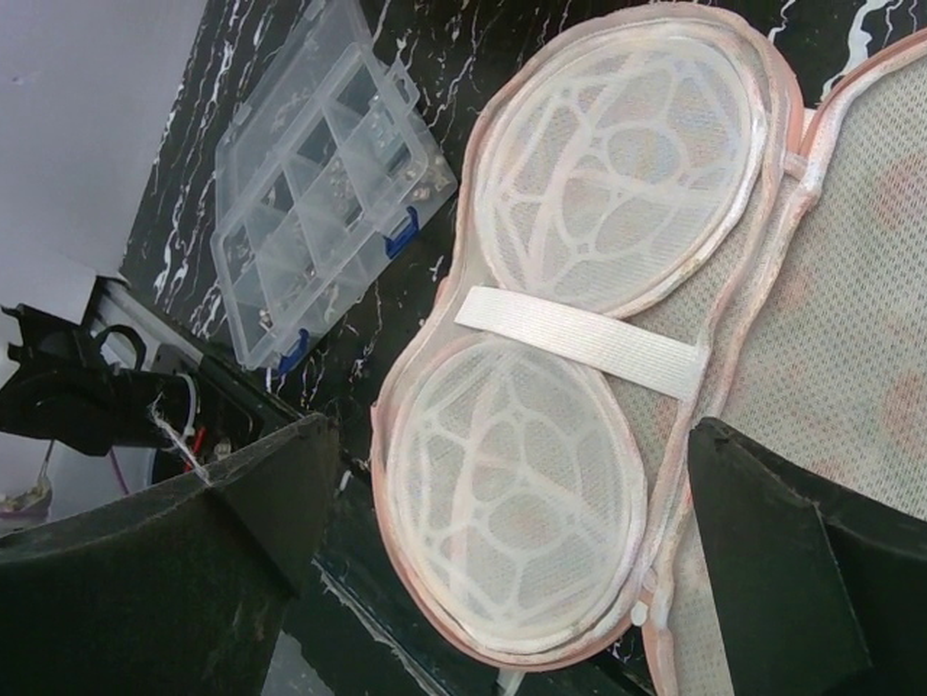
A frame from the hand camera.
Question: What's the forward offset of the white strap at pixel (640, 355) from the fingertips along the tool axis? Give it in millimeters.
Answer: 85 mm.

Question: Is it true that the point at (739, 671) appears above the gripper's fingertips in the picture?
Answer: No.

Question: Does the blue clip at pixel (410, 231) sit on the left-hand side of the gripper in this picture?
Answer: Yes.

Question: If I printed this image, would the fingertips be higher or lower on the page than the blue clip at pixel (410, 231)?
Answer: Lower.

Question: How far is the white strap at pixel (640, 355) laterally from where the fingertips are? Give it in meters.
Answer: Right by 0.050 m.

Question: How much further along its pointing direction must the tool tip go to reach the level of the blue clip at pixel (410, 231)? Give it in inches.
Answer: 8.3 in.

